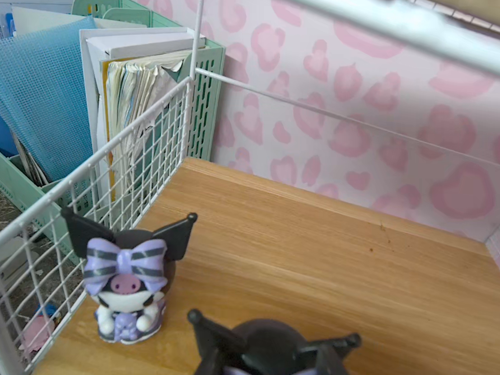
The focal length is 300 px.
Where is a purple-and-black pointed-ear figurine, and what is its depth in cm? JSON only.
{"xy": [131, 256], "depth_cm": 12.1}
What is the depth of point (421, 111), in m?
0.38
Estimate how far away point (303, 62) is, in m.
0.45
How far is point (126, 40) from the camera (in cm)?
38.5
